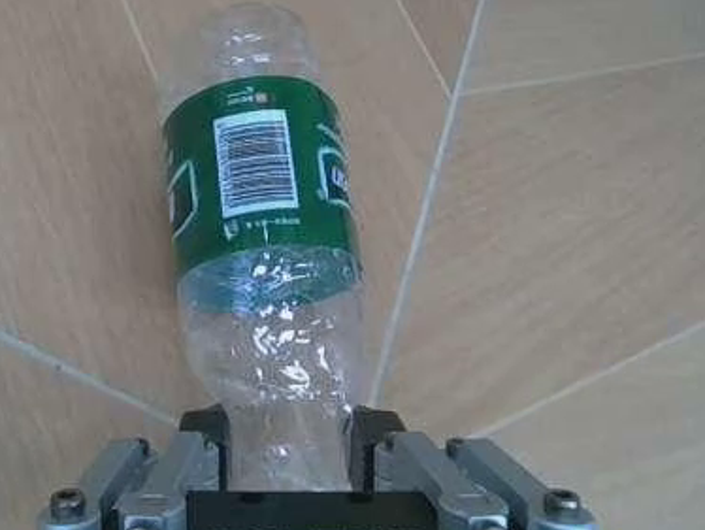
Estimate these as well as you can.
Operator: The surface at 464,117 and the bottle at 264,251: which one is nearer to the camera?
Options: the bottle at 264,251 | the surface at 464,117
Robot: the bottle at 264,251
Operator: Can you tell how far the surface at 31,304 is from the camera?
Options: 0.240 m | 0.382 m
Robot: 0.240 m
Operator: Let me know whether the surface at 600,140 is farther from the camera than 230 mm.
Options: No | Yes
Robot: Yes
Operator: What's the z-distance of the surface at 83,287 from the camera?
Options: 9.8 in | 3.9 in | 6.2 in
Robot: 9.8 in
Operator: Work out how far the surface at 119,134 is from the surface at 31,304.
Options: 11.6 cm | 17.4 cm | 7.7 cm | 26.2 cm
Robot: 7.7 cm
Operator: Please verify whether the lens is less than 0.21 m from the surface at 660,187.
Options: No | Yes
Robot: No
